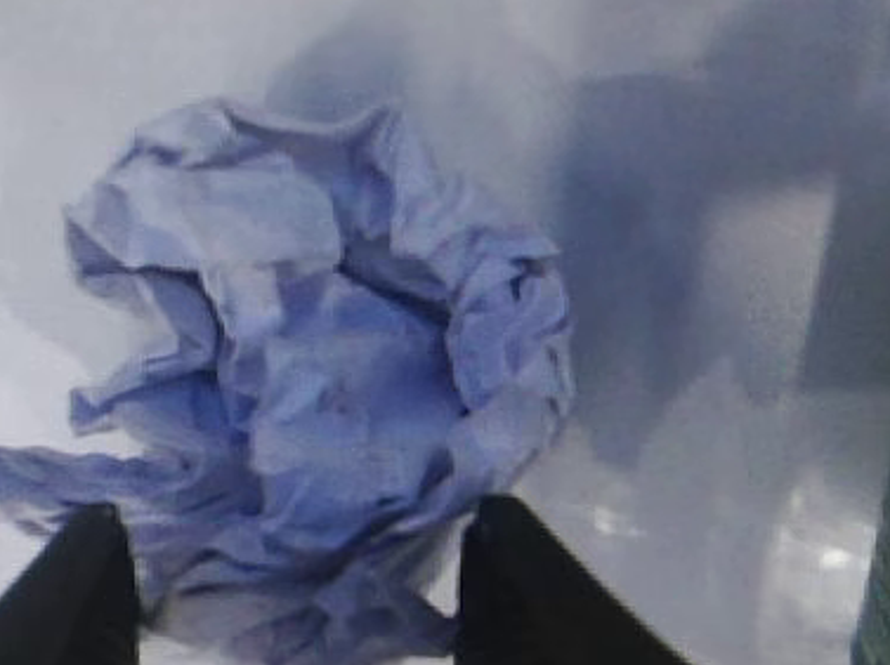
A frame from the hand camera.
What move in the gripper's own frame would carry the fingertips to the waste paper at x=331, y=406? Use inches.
right: 0.2, up: 0.5, forward: 0.1
